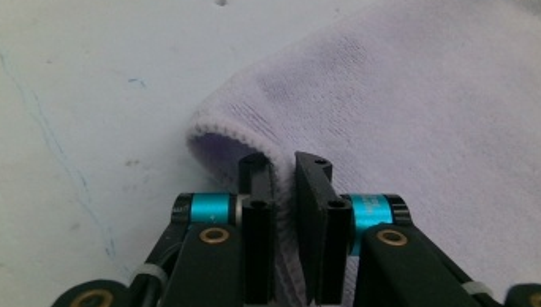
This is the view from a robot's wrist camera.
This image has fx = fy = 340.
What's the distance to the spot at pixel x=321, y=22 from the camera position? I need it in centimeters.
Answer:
About 15.9 centimeters
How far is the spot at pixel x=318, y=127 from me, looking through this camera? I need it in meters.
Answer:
About 0.114 meters
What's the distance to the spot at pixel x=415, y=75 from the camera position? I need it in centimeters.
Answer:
About 14.1 centimeters
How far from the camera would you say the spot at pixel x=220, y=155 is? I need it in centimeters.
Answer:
About 9.7 centimeters
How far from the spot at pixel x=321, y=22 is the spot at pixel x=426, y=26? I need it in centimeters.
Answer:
About 4.8 centimeters
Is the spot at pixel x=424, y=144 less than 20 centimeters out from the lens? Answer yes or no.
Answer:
Yes
